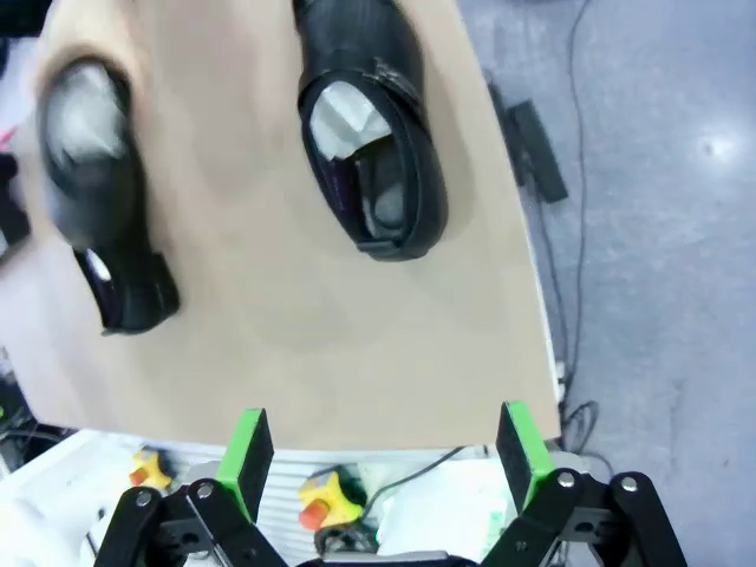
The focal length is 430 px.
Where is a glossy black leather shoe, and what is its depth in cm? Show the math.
Position in the image: (376, 171)
Endpoints: (302, 138), (426, 116)
Span in pixels = √((426 − 302)² + (138 − 116)²) = 126 px
Physical span ≈ 8.3 cm
Distance = focal length × physical span ÷ span in pixels = 430 × 8.3 ÷ 126 = 28.3 cm
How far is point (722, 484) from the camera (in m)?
1.10
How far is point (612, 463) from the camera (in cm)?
124.7
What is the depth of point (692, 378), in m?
1.08
